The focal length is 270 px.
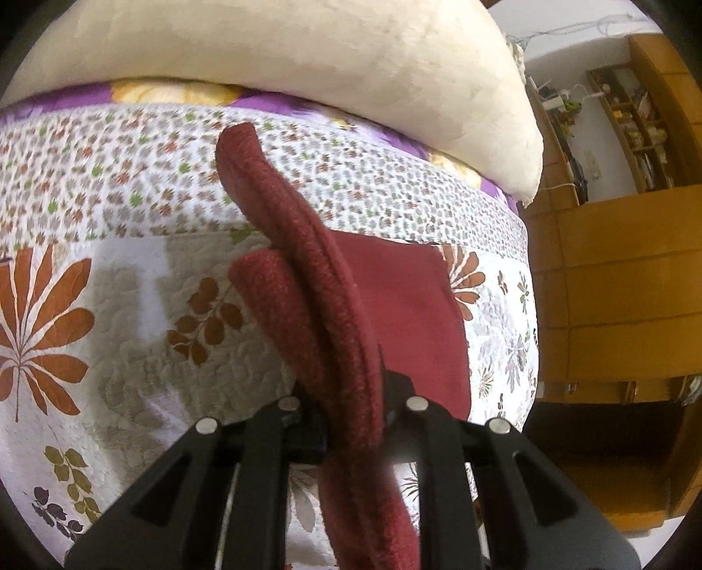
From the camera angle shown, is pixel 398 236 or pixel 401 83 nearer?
pixel 401 83

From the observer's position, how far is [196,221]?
224 millimetres

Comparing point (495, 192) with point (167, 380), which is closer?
point (167, 380)

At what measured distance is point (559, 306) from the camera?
1.329 m

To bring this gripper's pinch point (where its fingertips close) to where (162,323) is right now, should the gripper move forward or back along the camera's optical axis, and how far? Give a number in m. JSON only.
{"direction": "forward", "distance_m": 0.067}

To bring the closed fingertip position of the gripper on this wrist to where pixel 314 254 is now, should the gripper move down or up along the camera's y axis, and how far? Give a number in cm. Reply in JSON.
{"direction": "up", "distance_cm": 4.6}

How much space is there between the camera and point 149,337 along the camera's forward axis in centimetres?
18.9

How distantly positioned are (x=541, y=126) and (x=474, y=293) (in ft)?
5.717

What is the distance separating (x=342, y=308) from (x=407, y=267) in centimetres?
32.4

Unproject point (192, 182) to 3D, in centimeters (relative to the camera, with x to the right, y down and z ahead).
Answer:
(-16.0, -10.5, 22.0)

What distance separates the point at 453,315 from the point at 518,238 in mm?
482

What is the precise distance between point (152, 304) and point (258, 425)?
0.642 ft

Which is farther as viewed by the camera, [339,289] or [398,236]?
[398,236]

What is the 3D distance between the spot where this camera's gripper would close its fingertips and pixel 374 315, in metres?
0.214

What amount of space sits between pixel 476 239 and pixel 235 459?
22.50 inches

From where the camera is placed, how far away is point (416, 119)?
0.351 m

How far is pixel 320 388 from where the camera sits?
8.4 cm

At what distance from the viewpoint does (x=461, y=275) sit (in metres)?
0.468

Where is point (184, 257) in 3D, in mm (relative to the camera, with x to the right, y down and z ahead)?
(-158, -28, 217)

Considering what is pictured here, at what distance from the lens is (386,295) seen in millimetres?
363

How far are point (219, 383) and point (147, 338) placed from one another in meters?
0.082

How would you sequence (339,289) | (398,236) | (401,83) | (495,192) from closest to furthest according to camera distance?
(339,289) < (401,83) < (398,236) < (495,192)

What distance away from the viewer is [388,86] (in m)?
0.268

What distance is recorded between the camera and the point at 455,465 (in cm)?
5.2

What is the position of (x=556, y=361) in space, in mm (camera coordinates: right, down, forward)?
(1358, 498, 1345)

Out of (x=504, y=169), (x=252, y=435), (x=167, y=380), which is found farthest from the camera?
(x=504, y=169)

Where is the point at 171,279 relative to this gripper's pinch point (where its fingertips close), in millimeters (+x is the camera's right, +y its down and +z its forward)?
(-166, -41, 76)
